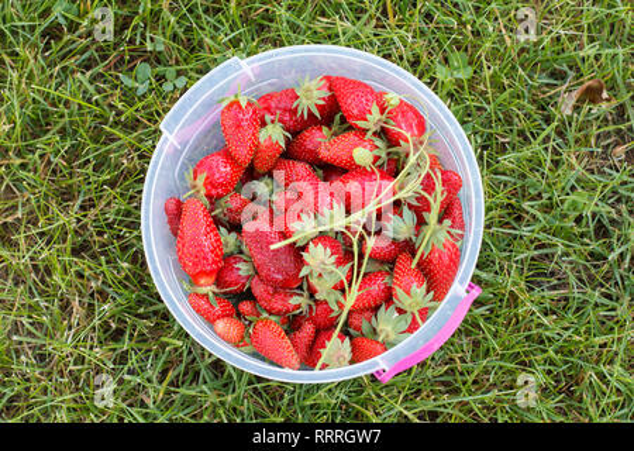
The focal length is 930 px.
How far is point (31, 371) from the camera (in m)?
0.582
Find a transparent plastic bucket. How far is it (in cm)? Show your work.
Pixel: (209, 138)
Endpoints: (164, 119), (479, 291)
Span in the image = sqrt((479 - 164)^2 + (291 - 119)^2) = 359 px
Physical span ≈ 21.1 cm
Distance from the camera = focal length * physical span / span in the image = 930 * 21.1 / 359 = 54.7 cm
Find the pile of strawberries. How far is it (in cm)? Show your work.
Pixel: (320, 224)
Endpoints: (233, 343), (407, 103)
Span in the image = sqrt((407 - 233)^2 + (343 - 103)^2) = 296 px
Physical span ≈ 16.7 cm
Distance from the camera = focal length * physical span / span in the image = 930 * 16.7 / 296 = 52.5 cm
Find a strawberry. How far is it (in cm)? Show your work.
Pixel: (199, 244)
Endpoints: (192, 198), (204, 285)
Span in the image = sqrt((204 - 192)^2 + (285 - 198)^2) = 88 px
Physical span ≈ 4.9 cm
Distance from the camera = focal length * physical span / span in the image = 930 * 4.9 / 88 = 51.8 cm
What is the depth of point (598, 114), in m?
0.604
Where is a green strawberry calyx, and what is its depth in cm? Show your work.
Pixel: (310, 96)
Endpoints: (303, 116), (319, 76)
Span in the image = sqrt((319 - 303)^2 + (116 - 76)^2) = 43 px
Physical span ≈ 2.4 cm
Distance from the camera = focal length * physical span / span in the image = 930 * 2.4 / 43 = 51.9 cm
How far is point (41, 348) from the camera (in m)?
0.589
